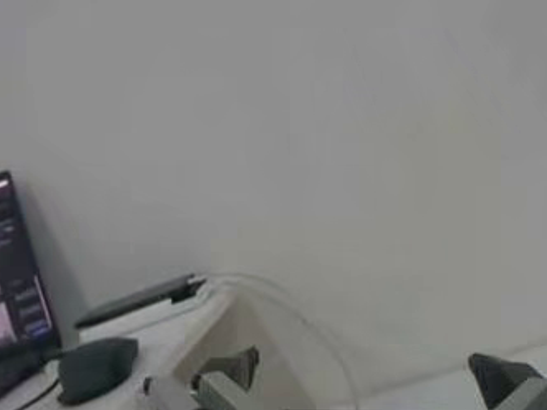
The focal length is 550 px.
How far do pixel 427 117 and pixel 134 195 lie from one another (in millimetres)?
407

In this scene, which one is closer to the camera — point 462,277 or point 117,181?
point 462,277

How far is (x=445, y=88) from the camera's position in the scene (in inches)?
25.20

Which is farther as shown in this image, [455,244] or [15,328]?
[15,328]

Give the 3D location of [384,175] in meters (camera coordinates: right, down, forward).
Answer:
(0.141, -0.037, 0.675)

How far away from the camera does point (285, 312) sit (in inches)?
29.11

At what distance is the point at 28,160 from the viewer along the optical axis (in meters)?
0.811

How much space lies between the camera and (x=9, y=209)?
0.803 metres

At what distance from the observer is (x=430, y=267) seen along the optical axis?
0.676 meters

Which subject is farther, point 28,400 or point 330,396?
point 330,396

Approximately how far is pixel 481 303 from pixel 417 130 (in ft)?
0.770

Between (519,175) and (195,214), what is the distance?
16.68 inches

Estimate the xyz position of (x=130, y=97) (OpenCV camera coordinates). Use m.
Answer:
(-0.184, -0.140, 0.754)

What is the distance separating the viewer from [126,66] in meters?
0.749

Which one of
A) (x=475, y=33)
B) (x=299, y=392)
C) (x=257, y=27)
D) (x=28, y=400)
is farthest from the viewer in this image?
(x=299, y=392)

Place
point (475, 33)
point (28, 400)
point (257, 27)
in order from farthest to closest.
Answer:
point (257, 27) → point (475, 33) → point (28, 400)

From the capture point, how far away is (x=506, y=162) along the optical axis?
0.633 metres

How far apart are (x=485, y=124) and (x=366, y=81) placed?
6.02 inches

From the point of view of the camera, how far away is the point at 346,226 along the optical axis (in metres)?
0.698

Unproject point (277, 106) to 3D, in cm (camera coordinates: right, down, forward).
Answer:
(0.8, -12.4, 70.0)

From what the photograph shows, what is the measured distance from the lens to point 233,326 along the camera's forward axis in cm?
76.5

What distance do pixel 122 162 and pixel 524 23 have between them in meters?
0.540

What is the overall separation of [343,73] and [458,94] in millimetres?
142
